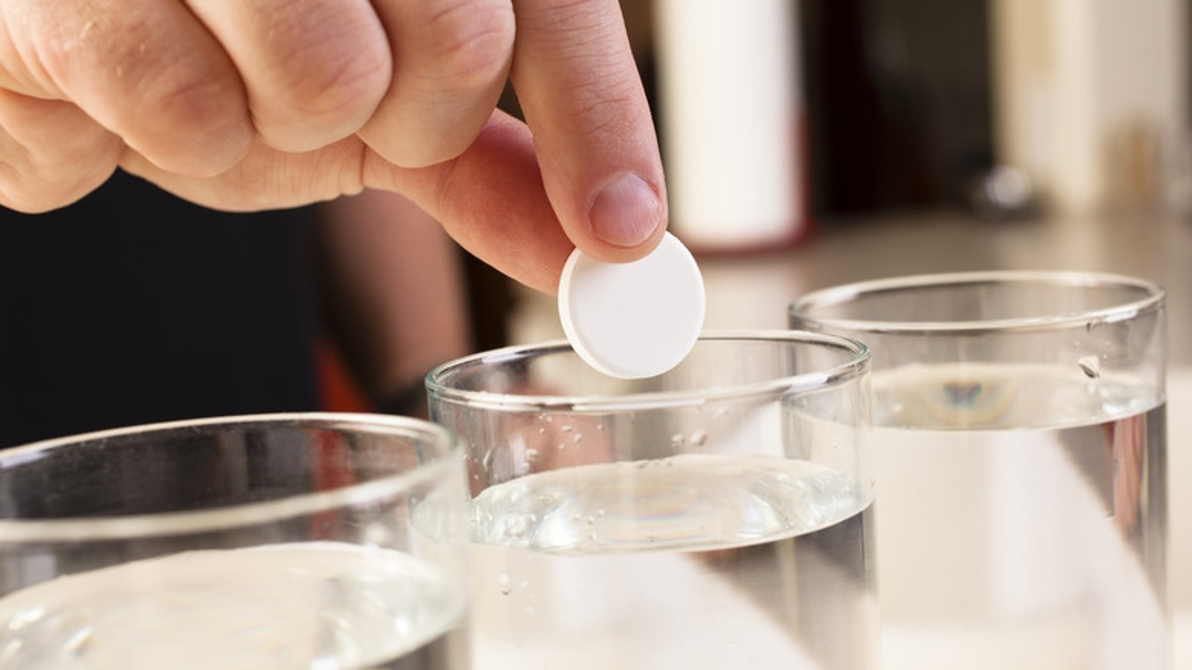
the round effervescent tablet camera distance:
39.6cm.
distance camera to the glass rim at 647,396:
35.2cm.
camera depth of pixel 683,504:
37.4cm.
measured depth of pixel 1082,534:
40.1cm.
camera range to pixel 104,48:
35.7cm.
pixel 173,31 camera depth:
35.8cm.
